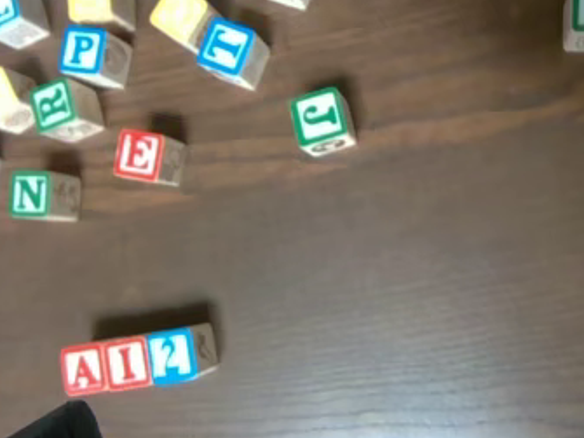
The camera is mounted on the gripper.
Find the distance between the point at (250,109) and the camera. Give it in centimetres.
37.9 centimetres
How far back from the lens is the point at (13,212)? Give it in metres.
0.391 metres
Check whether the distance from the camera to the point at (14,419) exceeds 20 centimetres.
yep
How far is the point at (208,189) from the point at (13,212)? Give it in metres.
0.125 metres
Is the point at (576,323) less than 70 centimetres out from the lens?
yep
